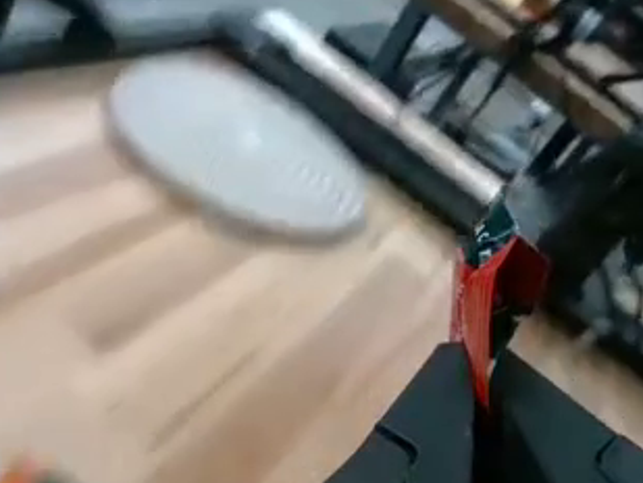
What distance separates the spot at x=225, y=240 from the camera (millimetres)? roughly 431 millimetres
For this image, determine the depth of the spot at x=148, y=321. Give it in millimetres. roughly 351 millimetres
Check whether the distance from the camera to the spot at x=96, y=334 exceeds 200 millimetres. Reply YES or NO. YES
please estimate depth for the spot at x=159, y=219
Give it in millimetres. roughly 417 millimetres
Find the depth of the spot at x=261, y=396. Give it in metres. roughly 0.347 metres
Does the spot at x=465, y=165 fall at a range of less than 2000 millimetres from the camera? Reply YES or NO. YES
